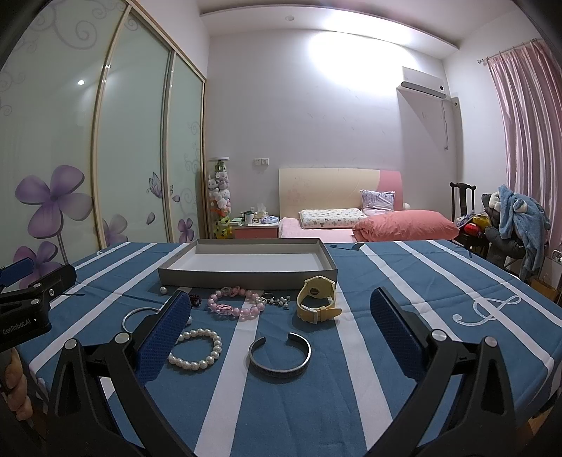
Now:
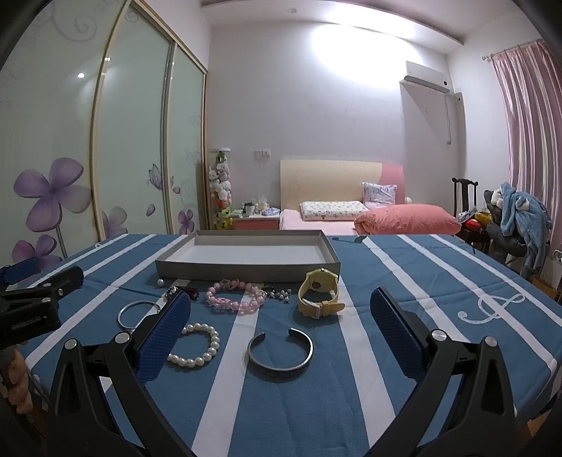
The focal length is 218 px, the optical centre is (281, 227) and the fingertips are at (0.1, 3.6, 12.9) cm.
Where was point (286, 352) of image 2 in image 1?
[286, 355]
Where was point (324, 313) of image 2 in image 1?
[321, 318]
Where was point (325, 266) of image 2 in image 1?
[322, 273]
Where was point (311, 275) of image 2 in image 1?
[309, 282]
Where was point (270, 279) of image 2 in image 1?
[269, 286]
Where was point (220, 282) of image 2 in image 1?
[222, 289]
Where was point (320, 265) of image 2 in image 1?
[317, 272]
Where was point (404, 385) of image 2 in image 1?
[400, 385]
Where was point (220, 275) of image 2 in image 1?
[221, 282]
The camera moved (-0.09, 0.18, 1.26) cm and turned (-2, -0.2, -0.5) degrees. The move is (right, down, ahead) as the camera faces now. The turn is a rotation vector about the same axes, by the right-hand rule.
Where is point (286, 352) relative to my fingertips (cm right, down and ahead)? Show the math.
Match in image 1: (286, 355)
Lens distortion: too large to triangulate
Depth ≈ 20.0 cm
Right of the camera ≈ 0.6 cm
Down from the camera ≈ 12.9 cm
From the fingertips = (right, down, depth) − fingertips = (0.6, 12.9, 20.0) − (0.1, 3.6, 12.9) = (0.5, 9.3, 7.1) cm
Between the fingers? no
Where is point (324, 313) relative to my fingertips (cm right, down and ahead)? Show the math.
Match in image 1: (321, 318)
Lens distortion: small
Corrected for the turn = (321, 318) rotated by (2, 0.2, 0.5) degrees = (320, 310)
Parallax in x = 320 − 324 = -4 px, too small to triangulate
Depth ≈ 25.1 cm
Right of the camera ≈ 5.3 cm
Down from the camera ≈ 10.6 cm
From the fingertips = (right, down, depth) − fingertips = (5.3, 10.6, 25.1) − (0.1, 3.6, 12.9) = (5.2, 7.0, 12.2) cm
Between the fingers? no
